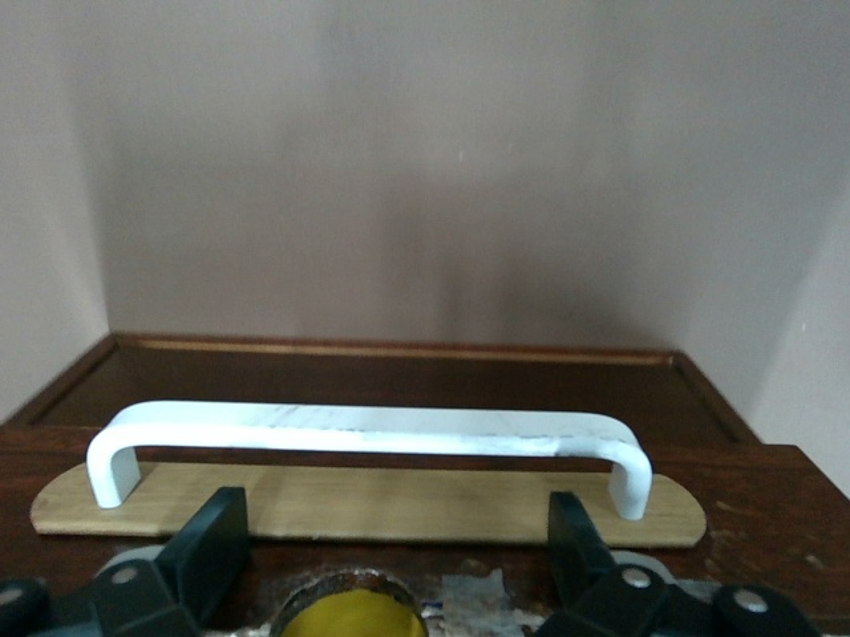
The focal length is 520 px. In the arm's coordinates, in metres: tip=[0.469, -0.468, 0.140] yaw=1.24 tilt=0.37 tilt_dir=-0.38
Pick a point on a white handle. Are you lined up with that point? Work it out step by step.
White handle: at (164, 424)
Where the gripper would land: (396, 518)
Error right in the picture ≈ -0.064 m
Error up in the picture ≈ 0.041 m
Picture right, in the arm's axes = (cos(yaw), sin(yaw)) = (cos(1.24), sin(1.24)) = (0.325, 0.946)
Picture up, in the arm's axes = (-sin(yaw), cos(yaw)) = (-0.946, 0.325)
Move = error right · picture right + error up · picture up = -0.064 · (0.325, 0.946) + 0.041 · (-0.946, 0.325) = (-0.060, -0.047) m
Goal = tip + move = (0.469, -0.468) + (-0.060, -0.047) = (0.409, -0.515) m
Length of the move = √((-0.060)² + (-0.047)²) = 0.076 m
Lined up (within 0.02 m)? 0.076 ≥ 0.02, so no
